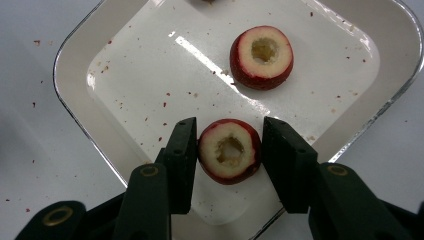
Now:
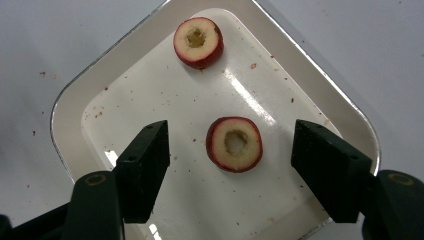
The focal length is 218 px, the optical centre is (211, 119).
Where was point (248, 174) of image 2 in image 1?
[279, 97]
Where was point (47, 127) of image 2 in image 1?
[48, 95]
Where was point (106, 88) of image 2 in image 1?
[110, 41]
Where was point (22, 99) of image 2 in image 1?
[16, 72]
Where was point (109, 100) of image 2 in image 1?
[115, 53]
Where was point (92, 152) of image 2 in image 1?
[102, 109]
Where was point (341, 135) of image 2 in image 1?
[372, 39]
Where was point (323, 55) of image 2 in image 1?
out of view
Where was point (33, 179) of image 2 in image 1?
[38, 153]
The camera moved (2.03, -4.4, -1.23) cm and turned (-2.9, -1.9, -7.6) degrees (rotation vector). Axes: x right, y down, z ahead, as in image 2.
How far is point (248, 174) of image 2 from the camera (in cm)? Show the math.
In image 1: (279, 97)
Lens distortion: small
Corrected for the turn = (279, 97) rotated by (2.9, 1.9, 7.6) degrees = (290, 95)
Parallax in y = 95 - 174 = -79 px
Pixels from centre = 95 - 119 = -24 px
Depth = (focal length · move down - pixels from centre · move ahead) / parallax = (218 · (-4.4) - (-24) · (-1.23)) / (-79) = (-959.2 - 29.52) / (-79) = -988.72 / (-79) = 12.5 cm
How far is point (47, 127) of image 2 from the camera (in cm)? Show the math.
In image 1: (48, 95)
Lens distortion: small
Corrected for the turn = (48, 95) rotated by (2.9, 1.9, 7.6) degrees = (63, 64)
Parallax in y = 64 - 127 = -63 px
Pixels from centre = 64 - 119 = -55 px
Depth = (focal length · move down - pixels from centre · move ahead) / parallax = (218 · (-4.4) - (-55) · (-1.23)) / (-63) = (-959.2 - 67.65) / (-63) = -1026.85 / (-63) = 16.3 cm
